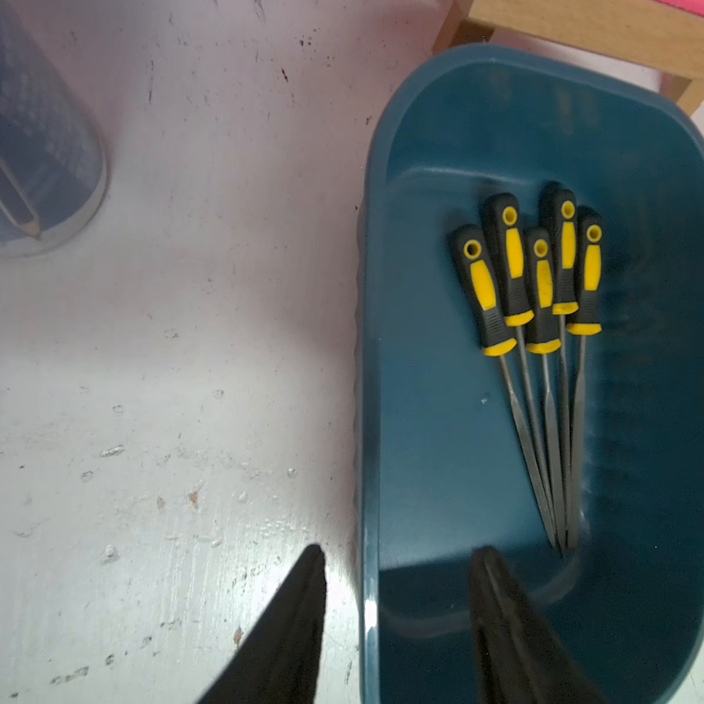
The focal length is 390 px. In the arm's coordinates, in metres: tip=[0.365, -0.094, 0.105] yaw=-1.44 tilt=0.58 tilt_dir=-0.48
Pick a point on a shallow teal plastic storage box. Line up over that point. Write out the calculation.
Shallow teal plastic storage box: pixel (495, 121)
Going straight down, the gripper lands at: (327, 464)
Error right in the image ≈ 0.066 m
Error up in the image ≈ 0.140 m
Image right, in the arm's axes = (cos(yaw), sin(yaw)) = (cos(-1.44), sin(-1.44)) = (0.130, -0.991)
Image up, in the arm's axes = (-sin(yaw), cos(yaw)) = (0.991, 0.130)
Move = error right × image right + error up × image up = 0.066 × (0.130, -0.991) + 0.140 × (0.991, 0.130) = (0.147, -0.047) m
Target = tip + move = (0.365, -0.094) + (0.147, -0.047) = (0.512, -0.141) m
Distance to move = √(0.147² + (-0.047)²) = 0.154 m
Lined up before the move (within 0.02 m)? 0.154 ≥ 0.02, so no
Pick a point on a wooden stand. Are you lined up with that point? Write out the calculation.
Wooden stand: pixel (702, 52)
Going straight down, the gripper lands at: (327, 464)
Error right in the image ≈ 0.162 m
Error up in the image ≈ 0.176 m
Image right, in the arm's axes = (cos(yaw), sin(yaw)) = (cos(-1.44), sin(-1.44)) = (0.130, -0.991)
Image up, in the arm's axes = (-sin(yaw), cos(yaw)) = (0.991, 0.130)
Move = error right × image right + error up × image up = 0.162 × (0.130, -0.991) + 0.176 × (0.991, 0.130) = (0.195, -0.138) m
Target = tip + move = (0.365, -0.094) + (0.195, -0.138) = (0.560, -0.232) m
Distance to move = √(0.195² + (-0.138)²) = 0.239 m
Lined up (within 0.02 m)? 0.239 ≥ 0.02, so no
